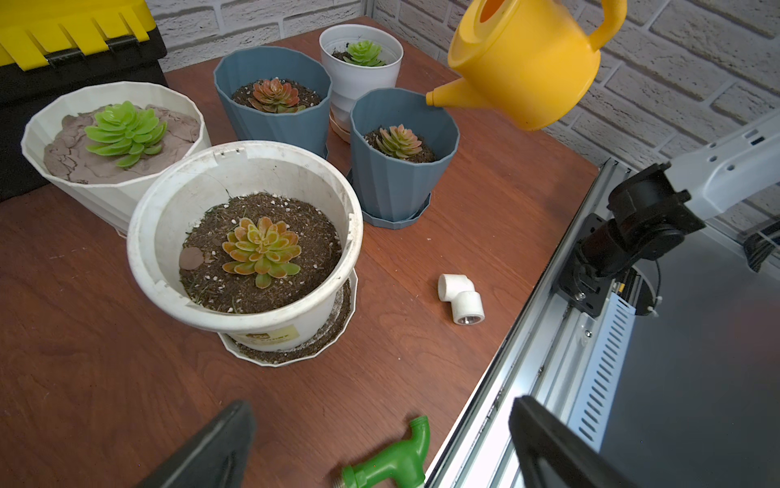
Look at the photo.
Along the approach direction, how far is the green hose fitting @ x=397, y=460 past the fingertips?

The green hose fitting @ x=397, y=460: 82 millimetres.

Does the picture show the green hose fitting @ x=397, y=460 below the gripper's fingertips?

Yes.

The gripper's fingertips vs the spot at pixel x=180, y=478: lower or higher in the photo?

The gripper's fingertips are higher in the photo.

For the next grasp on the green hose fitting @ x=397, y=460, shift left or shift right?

Right, judging by the image.

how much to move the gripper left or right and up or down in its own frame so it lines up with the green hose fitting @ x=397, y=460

It's 13 millimetres to the right and 186 millimetres down.

